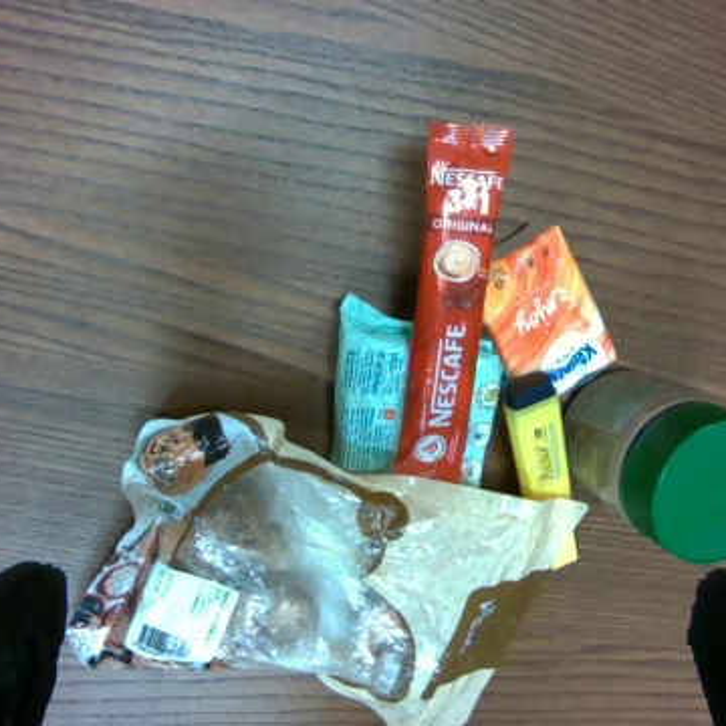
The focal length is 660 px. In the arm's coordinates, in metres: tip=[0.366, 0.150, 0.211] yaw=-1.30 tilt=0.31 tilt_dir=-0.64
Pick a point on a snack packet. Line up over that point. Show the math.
Snack packet: pixel (295, 565)
Where the gripper would land: (268, 328)
Offset right in the picture ≈ 0.006 m
Offset up in the picture ≈ -0.103 m
Picture right, in the arm's axes = (cos(yaw), sin(yaw)) = (cos(-1.30), sin(-1.30)) = (0.267, -0.964)
Picture up, in the arm's axes = (-sin(yaw), cos(yaw)) = (0.964, 0.267)
Move = offset right × picture right + offset up × picture up = 0.006 × (0.267, -0.964) + (-0.103) × (0.964, 0.267) = (-0.098, -0.033) m
New position = tip + move = (0.366, 0.150) + (-0.098, -0.033) = (0.268, 0.117) m
Length of the move = √((-0.098)² + (-0.033)²) = 0.103 m
Lined up before the move (within 0.02 m)? 0.103 ≥ 0.02, so no
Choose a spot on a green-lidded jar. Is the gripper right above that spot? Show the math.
Green-lidded jar: pixel (680, 462)
Where the gripper would land: (268, 328)
Offset right in the picture ≈ 0.156 m
Offset up in the picture ≈ -0.045 m
Picture right, in the arm's axes = (cos(yaw), sin(yaw)) = (cos(-1.30), sin(-1.30)) = (0.267, -0.964)
Picture up, in the arm's axes = (-sin(yaw), cos(yaw)) = (0.964, 0.267)
Move = offset right × picture right + offset up × picture up = 0.156 × (0.267, -0.964) + (-0.045) × (0.964, 0.267) = (-0.002, -0.162) m
New position = tip + move = (0.366, 0.150) + (-0.002, -0.162) = (0.364, -0.012) m
Length of the move = √((-0.002)² + (-0.162)²) = 0.162 m
Lined up (within 0.02 m)? 0.162 ≥ 0.02, so no
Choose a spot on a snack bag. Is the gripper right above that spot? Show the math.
Snack bag: pixel (545, 325)
Where the gripper would land: (268, 328)
Offset right in the picture ≈ 0.125 m
Offset up in the picture ≈ 0.001 m
Picture right, in the arm's axes = (cos(yaw), sin(yaw)) = (cos(-1.30), sin(-1.30)) = (0.267, -0.964)
Picture up, in the arm's axes = (-sin(yaw), cos(yaw)) = (0.964, 0.267)
Move = offset right × picture right + offset up × picture up = 0.125 × (0.267, -0.964) + 0.001 × (0.964, 0.267) = (0.034, -0.120) m
New position = tip + move = (0.366, 0.150) + (0.034, -0.120) = (0.400, 0.030) m
Length of the move = √(0.034² + (-0.120)²) = 0.125 m
Lined up (within 0.02 m)? 0.125 ≥ 0.02, so no
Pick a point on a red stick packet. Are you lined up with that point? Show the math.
Red stick packet: pixel (470, 148)
Where the gripper would land: (268, 328)
Offset right in the picture ≈ 0.077 m
Offset up in the picture ≈ 0.076 m
Picture right, in the arm's axes = (cos(yaw), sin(yaw)) = (cos(-1.30), sin(-1.30)) = (0.267, -0.964)
Picture up, in the arm's axes = (-sin(yaw), cos(yaw)) = (0.964, 0.267)
Move = offset right × picture right + offset up × picture up = 0.077 × (0.267, -0.964) + 0.076 × (0.964, 0.267) = (0.094, -0.054) m
New position = tip + move = (0.366, 0.150) + (0.094, -0.054) = (0.460, 0.096) m
Length of the move = √(0.094² + (-0.054)²) = 0.108 m
Lined up (within 0.02 m)? 0.108 ≥ 0.02, so no
